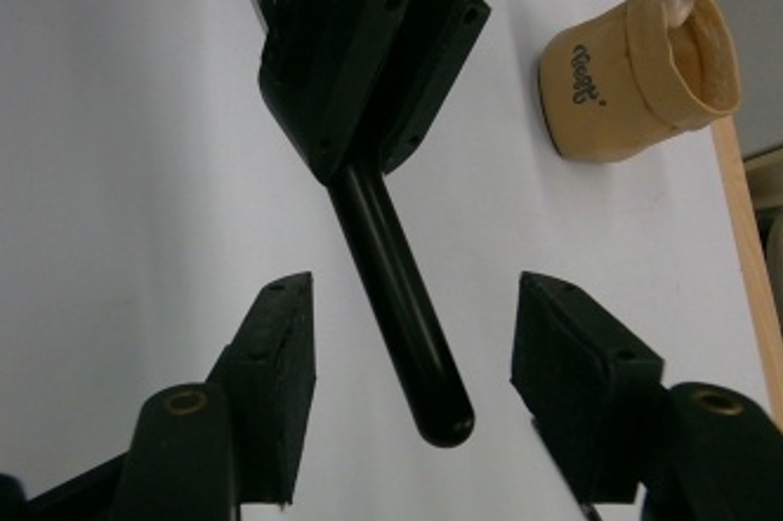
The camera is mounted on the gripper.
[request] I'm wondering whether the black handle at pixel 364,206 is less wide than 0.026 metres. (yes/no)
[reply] yes
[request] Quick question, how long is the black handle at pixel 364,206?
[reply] 0.061 metres
